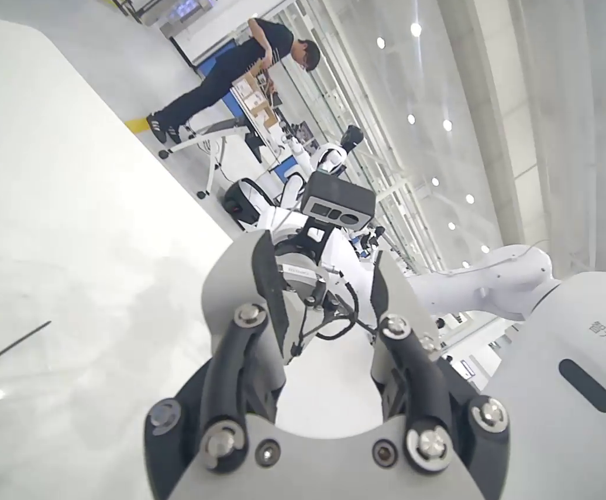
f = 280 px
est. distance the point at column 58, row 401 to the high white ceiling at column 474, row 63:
5.1 m
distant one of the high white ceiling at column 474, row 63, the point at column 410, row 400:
the high white ceiling at column 474, row 63
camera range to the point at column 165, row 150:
2.3 m
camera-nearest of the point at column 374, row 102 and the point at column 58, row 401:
the point at column 58, row 401
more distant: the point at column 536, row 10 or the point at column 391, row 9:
the point at column 391, row 9
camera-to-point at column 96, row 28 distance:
2.5 m
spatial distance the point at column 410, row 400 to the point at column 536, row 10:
4.4 m
